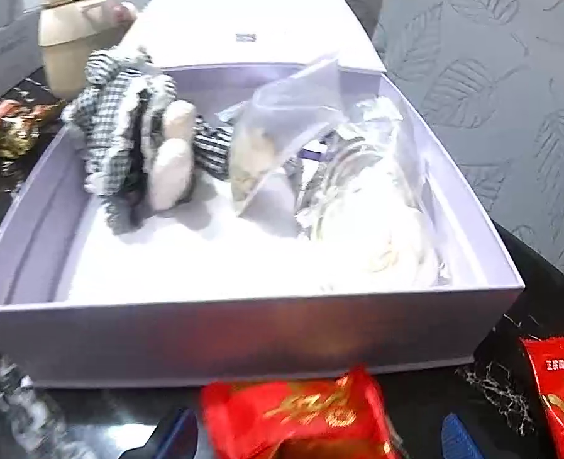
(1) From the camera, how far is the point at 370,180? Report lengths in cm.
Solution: 19.4
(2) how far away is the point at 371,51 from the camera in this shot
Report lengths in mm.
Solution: 310
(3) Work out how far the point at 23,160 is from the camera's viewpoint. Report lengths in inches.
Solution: 11.4
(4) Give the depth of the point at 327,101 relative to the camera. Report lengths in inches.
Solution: 7.6
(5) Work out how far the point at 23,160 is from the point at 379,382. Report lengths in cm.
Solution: 33.6
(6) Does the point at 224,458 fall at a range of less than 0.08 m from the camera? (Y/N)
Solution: N
